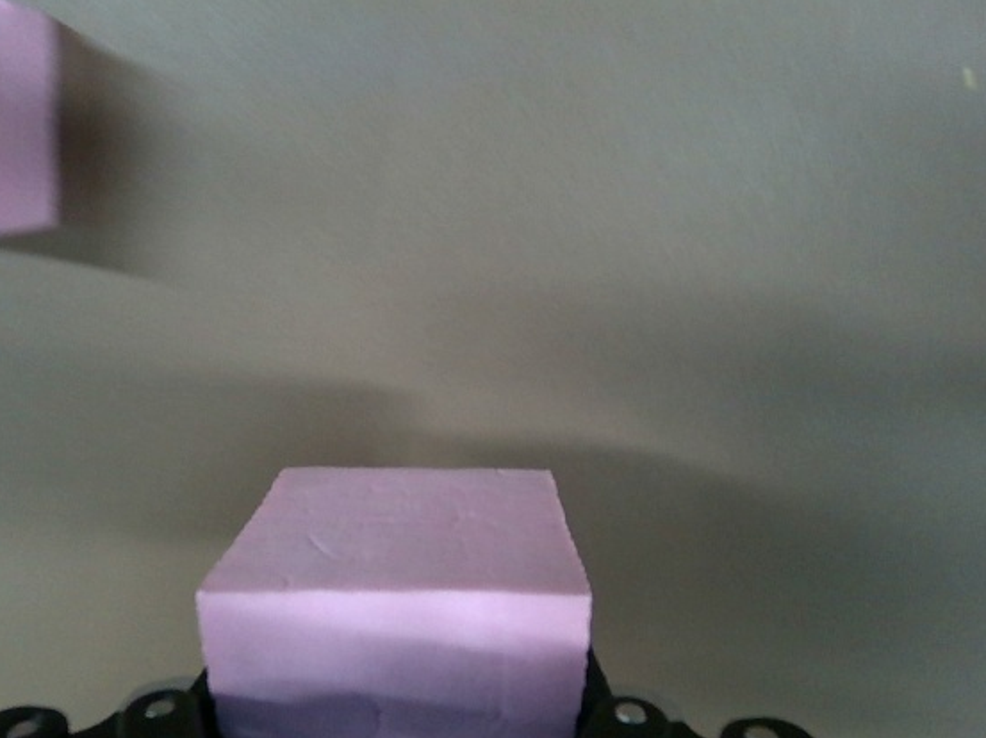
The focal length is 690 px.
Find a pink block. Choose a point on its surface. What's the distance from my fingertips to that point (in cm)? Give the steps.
Where the fingertips would meet: at (413, 664), depth ~ 16.4 cm
Pink block: at (393, 617), depth ~ 11.4 cm
Forward = object depth - fingertip depth = 11.4 - 16.4 = -5.0 cm
Right of the fingertips ~ 0.0 cm
Down from the fingertips ~ -2.7 cm
Straight-line distance = sqrt(forward**2 + right**2 + down**2) = sqrt((-5.0)**2 + 0.0**2 + (-2.7)**2) = 5.7 cm
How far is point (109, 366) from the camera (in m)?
0.232
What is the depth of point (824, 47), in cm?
20.4
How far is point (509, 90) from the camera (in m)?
0.206
